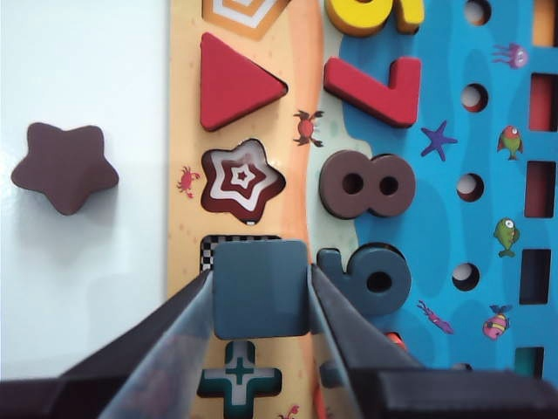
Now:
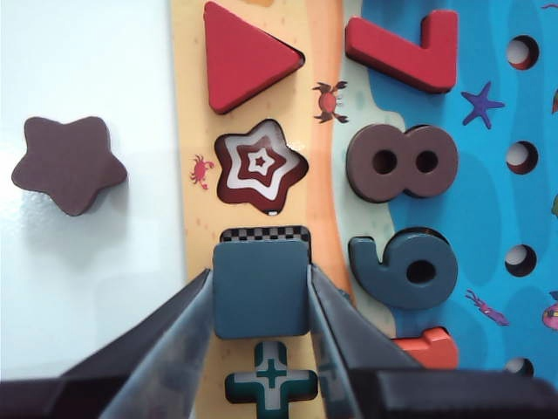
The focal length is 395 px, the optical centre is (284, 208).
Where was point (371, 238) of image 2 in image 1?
[338, 250]
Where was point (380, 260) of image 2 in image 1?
[344, 270]
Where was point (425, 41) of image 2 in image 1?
[392, 82]
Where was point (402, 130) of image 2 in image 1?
[369, 157]
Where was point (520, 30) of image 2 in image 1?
[473, 78]
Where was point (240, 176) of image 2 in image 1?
[223, 188]
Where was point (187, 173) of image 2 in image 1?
[174, 182]
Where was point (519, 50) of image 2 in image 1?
[472, 95]
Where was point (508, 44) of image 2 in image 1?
[463, 90]
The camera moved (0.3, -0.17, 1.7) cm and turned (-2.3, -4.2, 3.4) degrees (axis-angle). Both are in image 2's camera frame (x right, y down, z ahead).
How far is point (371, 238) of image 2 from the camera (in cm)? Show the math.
In image 1: (338, 250)
Lens distortion: small
With the camera's turn undone = (338, 250) rotated by (2.3, 4.2, -3.4) degrees = (370, 230)
Disparity in y = 230 - 238 = -8 px, too small to triangulate
Depth ~ 15.5 cm
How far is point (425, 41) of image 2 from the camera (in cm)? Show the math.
In image 1: (392, 82)
Lens distortion: small
With the camera's turn undone = (392, 82) rotated by (2.3, 4.2, -3.4) degrees = (417, 54)
Disparity in y = 54 - 41 = 13 px
Pixels from centre = 54 - 208 = -154 px
Depth = (focal length * move down - pixels from centre * move ahead) / disparity = (395 * (-0.17) - (-154) * 1.7) / 13 = (-67.15 - (-261.8)) / 13 = 194.65 / 13 = 15.0 cm
